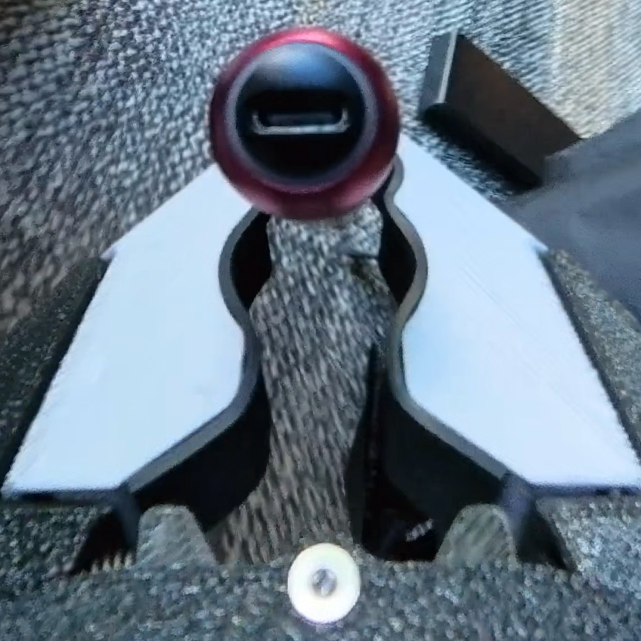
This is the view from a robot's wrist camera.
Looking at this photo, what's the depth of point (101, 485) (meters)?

0.068 meters

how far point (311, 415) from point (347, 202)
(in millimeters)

288 millimeters

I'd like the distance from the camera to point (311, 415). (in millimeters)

346 millimeters

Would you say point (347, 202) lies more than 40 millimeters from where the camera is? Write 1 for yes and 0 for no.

1

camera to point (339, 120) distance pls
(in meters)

0.059 meters

